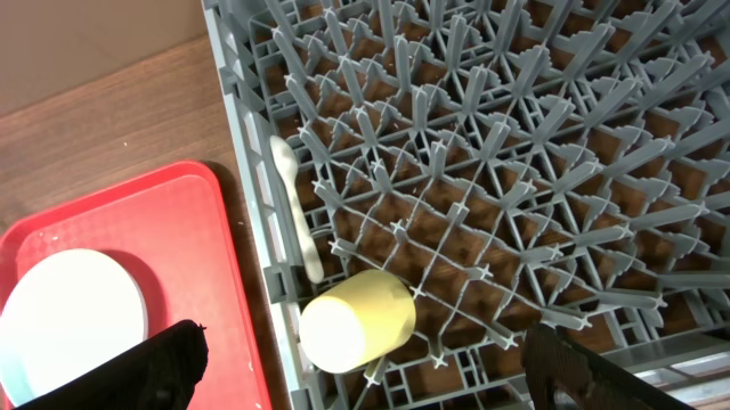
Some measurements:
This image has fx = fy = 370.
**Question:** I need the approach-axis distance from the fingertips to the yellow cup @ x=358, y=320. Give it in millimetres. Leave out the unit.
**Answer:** 140

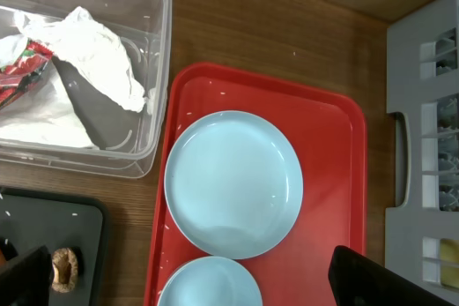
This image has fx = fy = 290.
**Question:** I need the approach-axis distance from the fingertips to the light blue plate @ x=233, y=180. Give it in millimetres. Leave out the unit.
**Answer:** 254

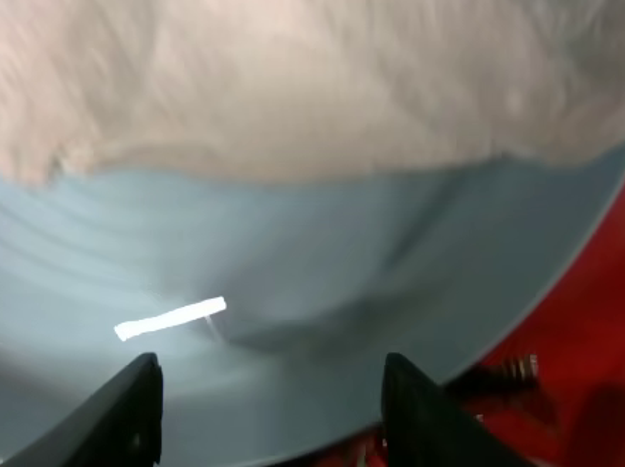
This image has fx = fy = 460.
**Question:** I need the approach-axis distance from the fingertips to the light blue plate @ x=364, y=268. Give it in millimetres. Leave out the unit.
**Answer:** 22

